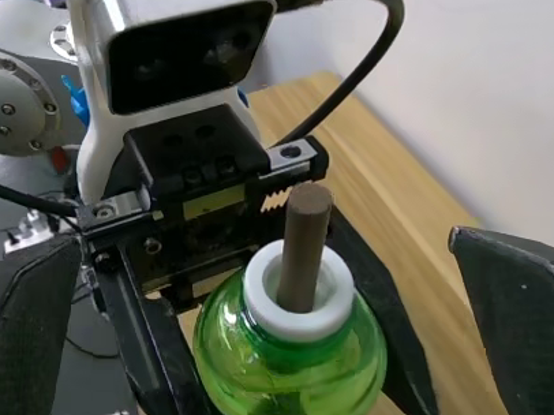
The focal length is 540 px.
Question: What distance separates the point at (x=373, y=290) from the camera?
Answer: 153 millimetres

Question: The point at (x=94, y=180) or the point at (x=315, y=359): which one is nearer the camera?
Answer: the point at (x=315, y=359)

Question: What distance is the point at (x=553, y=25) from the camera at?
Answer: 315 millimetres

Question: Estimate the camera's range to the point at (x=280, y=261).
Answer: 113 millimetres

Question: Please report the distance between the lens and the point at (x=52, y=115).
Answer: 225 millimetres

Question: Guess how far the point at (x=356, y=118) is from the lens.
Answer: 593 millimetres

